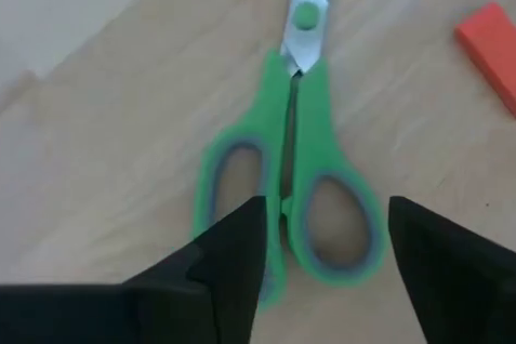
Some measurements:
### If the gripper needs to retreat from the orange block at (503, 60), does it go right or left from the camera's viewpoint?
left

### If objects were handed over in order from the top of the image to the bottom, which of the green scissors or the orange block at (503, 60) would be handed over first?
the orange block

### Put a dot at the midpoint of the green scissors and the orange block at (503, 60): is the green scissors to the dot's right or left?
left

